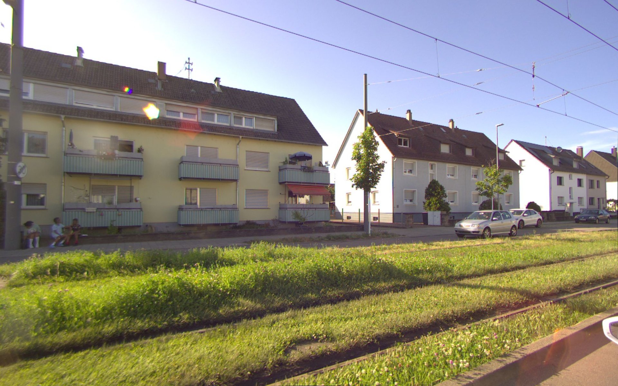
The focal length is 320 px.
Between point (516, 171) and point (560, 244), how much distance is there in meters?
35.7

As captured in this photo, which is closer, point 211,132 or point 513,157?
point 211,132

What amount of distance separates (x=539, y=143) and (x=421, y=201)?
125ft

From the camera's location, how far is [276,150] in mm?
24564

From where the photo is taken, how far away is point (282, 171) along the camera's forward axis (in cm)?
2364

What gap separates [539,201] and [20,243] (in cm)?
5524

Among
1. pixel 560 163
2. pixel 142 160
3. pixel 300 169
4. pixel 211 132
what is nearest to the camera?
pixel 142 160

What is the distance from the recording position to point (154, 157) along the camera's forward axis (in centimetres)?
2016

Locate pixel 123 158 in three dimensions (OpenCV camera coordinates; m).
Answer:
(-10.69, -2.02, 18.06)

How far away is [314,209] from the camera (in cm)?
2452

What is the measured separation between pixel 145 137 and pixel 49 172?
5.22m

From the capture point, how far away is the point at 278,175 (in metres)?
24.2

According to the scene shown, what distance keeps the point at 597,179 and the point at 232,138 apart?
205ft

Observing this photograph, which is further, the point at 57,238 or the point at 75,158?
the point at 75,158

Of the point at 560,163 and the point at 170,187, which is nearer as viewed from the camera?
the point at 170,187

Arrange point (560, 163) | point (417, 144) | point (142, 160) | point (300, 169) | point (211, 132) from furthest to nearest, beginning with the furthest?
point (560, 163) > point (417, 144) > point (300, 169) > point (211, 132) > point (142, 160)

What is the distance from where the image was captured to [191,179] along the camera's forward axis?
69.9 feet

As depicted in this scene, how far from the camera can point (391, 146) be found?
1216 inches

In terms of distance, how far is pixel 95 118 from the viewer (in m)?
18.6

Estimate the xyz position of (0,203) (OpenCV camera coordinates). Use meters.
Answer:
(-12.91, 0.34, 13.15)

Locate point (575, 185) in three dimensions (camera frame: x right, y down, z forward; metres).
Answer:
(41.55, -1.47, 49.81)

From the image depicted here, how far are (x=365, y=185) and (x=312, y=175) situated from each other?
25.9 feet

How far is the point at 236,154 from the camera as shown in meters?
22.8
